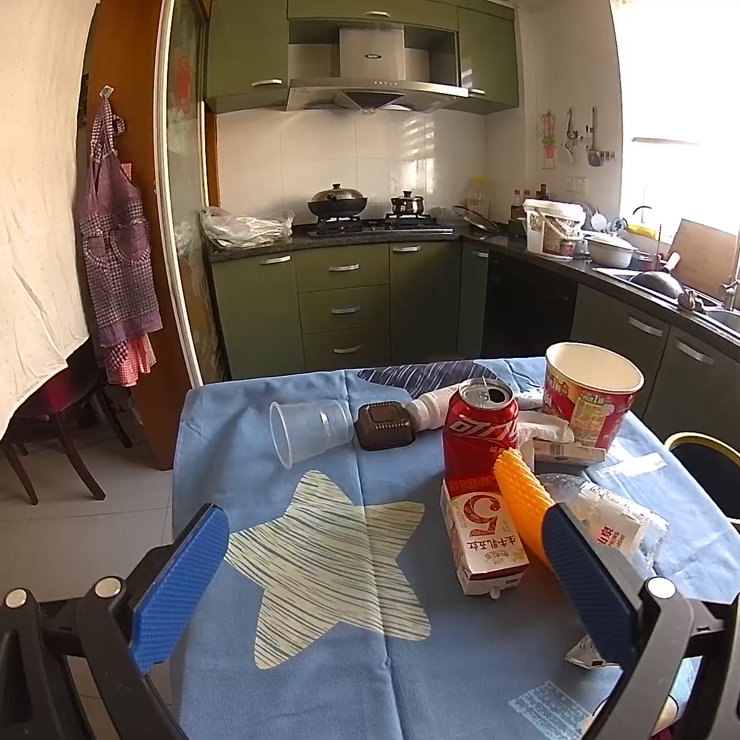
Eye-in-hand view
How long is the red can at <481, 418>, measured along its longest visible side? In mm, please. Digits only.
111

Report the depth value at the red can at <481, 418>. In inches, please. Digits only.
13.1

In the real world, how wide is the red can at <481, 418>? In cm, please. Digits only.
7.2

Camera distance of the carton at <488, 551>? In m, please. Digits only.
0.285

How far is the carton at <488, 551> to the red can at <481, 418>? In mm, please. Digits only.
118

